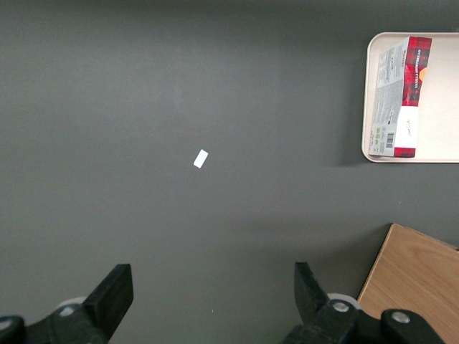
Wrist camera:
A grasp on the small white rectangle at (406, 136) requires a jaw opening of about 3 cm.
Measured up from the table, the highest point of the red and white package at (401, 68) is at 11 cm.
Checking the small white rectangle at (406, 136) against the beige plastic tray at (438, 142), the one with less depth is the small white rectangle.
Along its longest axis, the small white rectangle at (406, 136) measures 7 cm.
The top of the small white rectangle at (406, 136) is 11 cm above the table.
